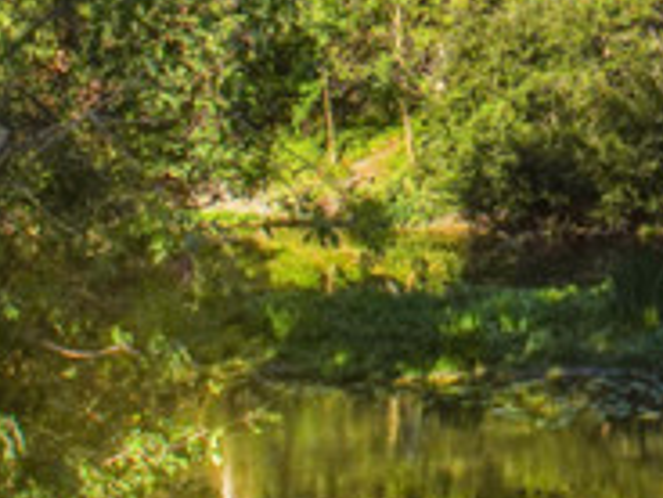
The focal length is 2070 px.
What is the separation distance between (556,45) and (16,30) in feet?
83.9

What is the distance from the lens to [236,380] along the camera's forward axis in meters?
26.4

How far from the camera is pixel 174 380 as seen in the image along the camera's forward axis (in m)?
14.5

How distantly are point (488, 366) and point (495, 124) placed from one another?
1175 cm

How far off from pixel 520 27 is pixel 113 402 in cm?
2641

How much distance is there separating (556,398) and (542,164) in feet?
43.4

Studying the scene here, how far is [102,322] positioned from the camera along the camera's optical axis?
1512 cm

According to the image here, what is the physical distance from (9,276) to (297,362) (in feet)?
44.5

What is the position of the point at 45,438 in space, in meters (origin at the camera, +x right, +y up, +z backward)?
(-1.79, -1.20, -13.66)

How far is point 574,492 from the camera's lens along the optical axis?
812 inches

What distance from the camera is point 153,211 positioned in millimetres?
14623

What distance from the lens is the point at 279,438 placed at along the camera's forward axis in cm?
2386

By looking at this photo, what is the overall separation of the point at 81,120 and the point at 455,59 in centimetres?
2642

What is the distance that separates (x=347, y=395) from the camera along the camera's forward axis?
86.0 feet

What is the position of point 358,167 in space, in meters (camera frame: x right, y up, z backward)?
(0.62, 1.82, -46.88)

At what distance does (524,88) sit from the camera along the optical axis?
3876 centimetres

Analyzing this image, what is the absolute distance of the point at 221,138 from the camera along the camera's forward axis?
597 inches

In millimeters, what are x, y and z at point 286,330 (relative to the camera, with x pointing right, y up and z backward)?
(-596, -1116, -29052)
